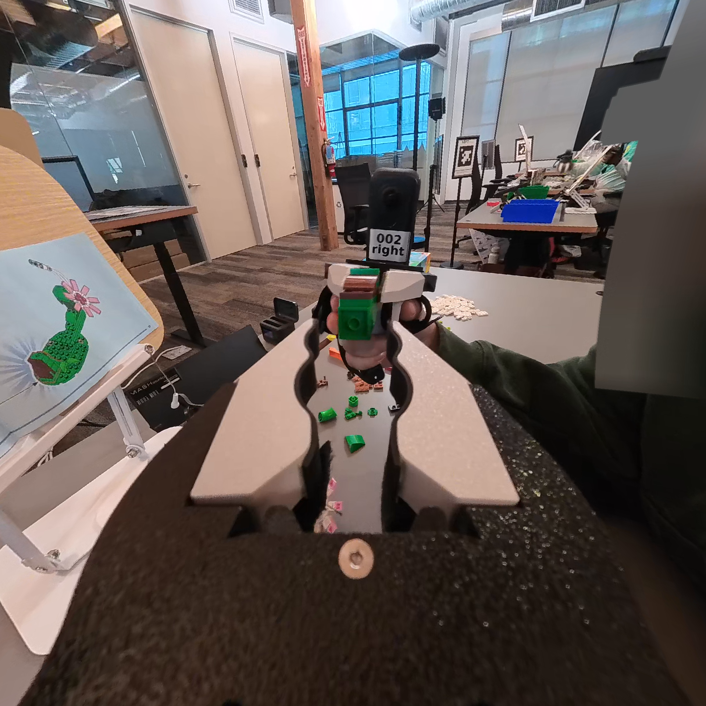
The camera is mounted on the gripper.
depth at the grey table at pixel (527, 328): 66 cm
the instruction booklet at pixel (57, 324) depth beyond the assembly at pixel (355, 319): 13 cm
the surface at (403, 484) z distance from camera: 7 cm
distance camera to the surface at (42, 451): 23 cm
